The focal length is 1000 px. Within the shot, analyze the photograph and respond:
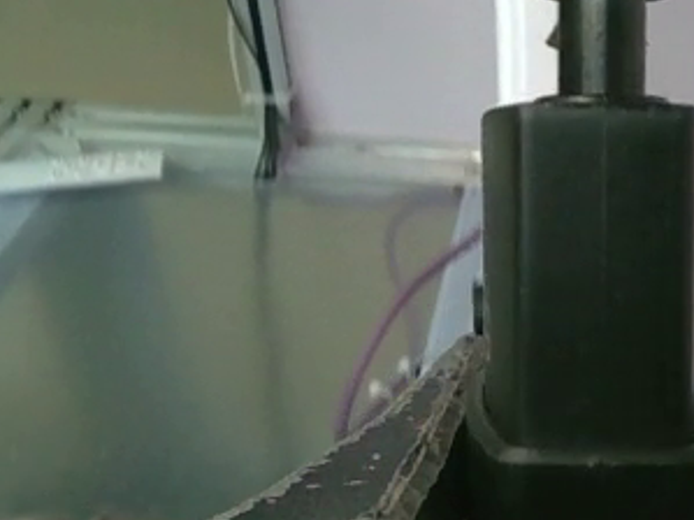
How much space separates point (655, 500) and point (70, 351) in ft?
2.226

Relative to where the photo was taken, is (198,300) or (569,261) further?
(198,300)

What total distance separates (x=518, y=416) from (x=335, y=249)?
0.695m

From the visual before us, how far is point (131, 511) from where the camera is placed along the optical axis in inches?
24.92

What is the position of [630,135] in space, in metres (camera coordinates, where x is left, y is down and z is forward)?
(-0.029, -0.013, 0.101)

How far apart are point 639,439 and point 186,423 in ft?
1.957

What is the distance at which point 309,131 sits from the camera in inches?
36.11

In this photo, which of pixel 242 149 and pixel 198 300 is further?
pixel 242 149

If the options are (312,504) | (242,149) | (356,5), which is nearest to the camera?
(312,504)

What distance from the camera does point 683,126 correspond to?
0.100 metres

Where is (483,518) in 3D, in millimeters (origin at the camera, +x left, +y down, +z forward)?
(-15, 29, 111)

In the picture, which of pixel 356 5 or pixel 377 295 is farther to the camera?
pixel 356 5

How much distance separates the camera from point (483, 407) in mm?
116

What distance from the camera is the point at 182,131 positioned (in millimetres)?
947

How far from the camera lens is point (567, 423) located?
4.24 inches

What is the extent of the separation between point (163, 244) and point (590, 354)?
0.742 metres

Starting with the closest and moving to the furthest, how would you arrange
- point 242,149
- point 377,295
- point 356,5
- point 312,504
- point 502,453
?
point 312,504 → point 502,453 → point 377,295 → point 356,5 → point 242,149

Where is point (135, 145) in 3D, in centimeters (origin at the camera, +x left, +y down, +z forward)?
(17.5, -10.1, 93.8)

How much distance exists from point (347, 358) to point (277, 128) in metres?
0.268

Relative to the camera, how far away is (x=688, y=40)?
0.779 meters

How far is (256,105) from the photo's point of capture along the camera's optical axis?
896 millimetres

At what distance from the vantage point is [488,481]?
0.110 meters
